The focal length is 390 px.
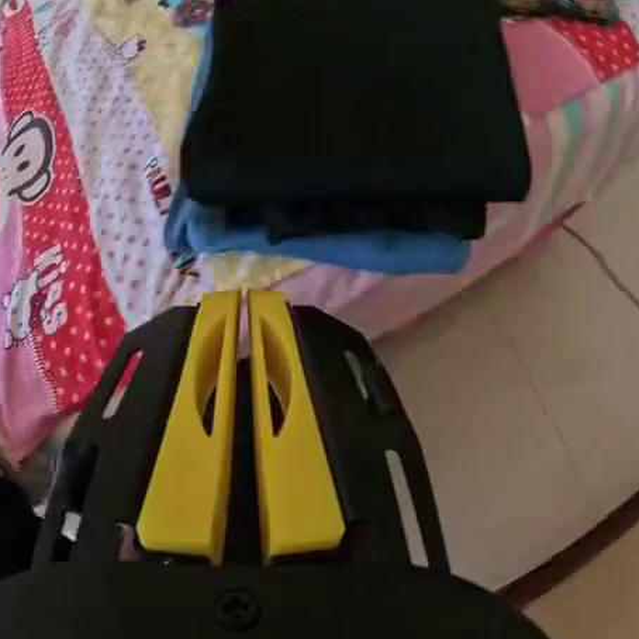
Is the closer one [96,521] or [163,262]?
[96,521]

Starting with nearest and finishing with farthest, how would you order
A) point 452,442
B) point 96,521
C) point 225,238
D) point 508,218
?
point 96,521, point 225,238, point 508,218, point 452,442

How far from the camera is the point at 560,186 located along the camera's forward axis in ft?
1.222

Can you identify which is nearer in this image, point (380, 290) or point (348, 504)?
point (348, 504)

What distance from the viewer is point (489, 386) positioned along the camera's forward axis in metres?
0.796

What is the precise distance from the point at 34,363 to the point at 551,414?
0.899m

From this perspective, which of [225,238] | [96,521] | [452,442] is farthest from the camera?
[452,442]

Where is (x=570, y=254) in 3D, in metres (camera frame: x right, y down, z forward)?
(0.579, -0.139, 0.818)

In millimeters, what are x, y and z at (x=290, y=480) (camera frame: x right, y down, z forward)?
(-4, 30, 70)

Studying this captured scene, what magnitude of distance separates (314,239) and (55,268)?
0.266 meters

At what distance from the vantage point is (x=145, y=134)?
0.368 metres

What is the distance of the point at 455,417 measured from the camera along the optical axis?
2.605 feet

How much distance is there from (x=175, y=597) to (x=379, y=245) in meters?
0.261

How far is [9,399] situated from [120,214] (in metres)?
0.217

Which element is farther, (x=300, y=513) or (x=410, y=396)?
(x=410, y=396)

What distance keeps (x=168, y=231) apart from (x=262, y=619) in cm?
31.0

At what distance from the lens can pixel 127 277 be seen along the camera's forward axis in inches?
12.60

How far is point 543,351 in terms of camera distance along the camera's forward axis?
790 mm

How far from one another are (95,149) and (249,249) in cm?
25.9

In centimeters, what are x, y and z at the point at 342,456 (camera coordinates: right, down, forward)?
(0.5, 2.6, 7.5)

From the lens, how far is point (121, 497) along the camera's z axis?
0.194ft

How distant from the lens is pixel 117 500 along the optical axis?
59mm

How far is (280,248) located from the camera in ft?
0.962
